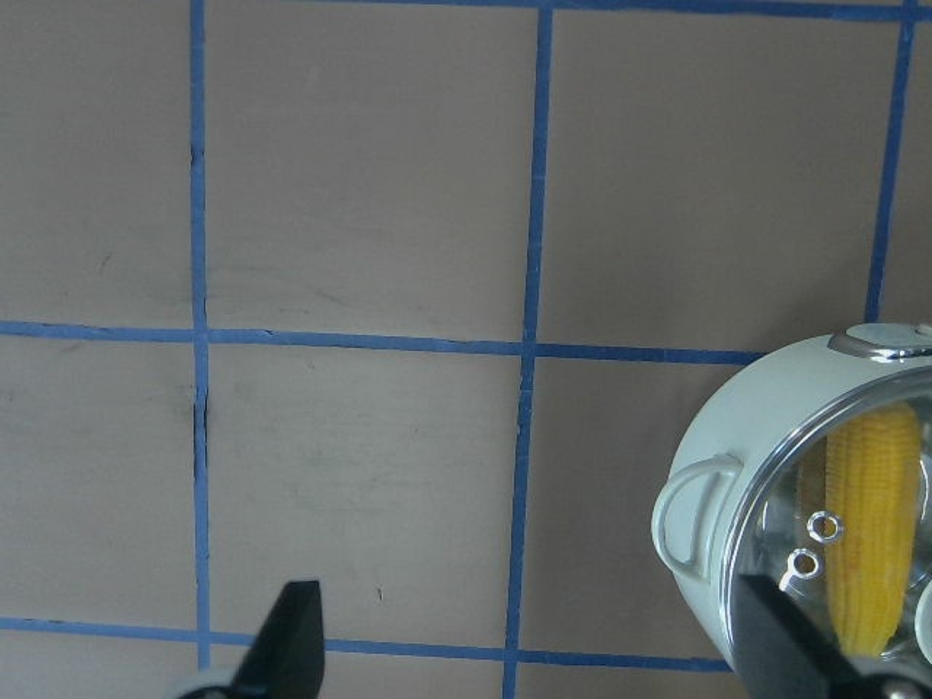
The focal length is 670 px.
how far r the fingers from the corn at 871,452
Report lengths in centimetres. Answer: 32.1
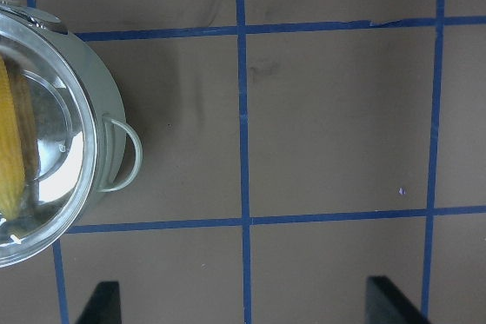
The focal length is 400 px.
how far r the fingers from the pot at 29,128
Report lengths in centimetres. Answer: 33.9
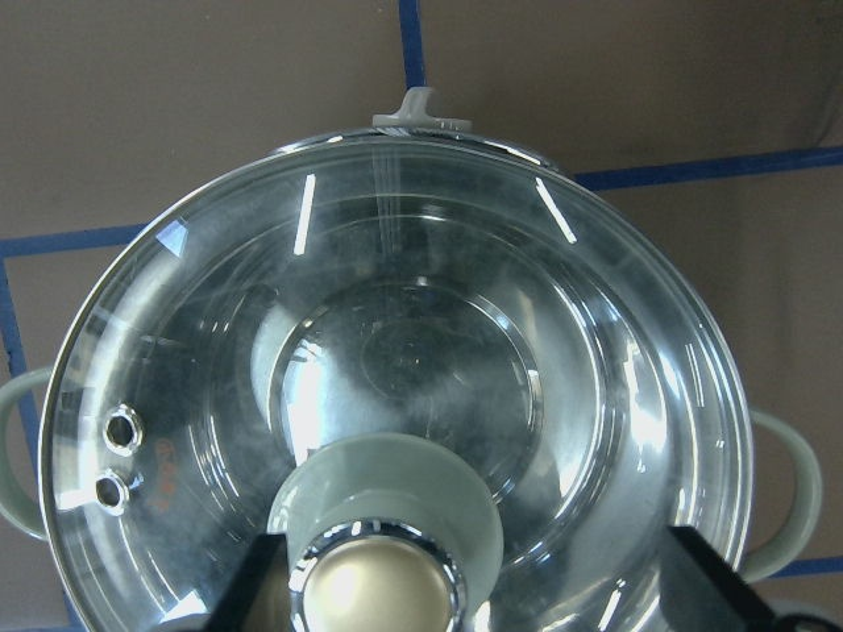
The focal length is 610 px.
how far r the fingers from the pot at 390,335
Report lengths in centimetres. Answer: 10.9
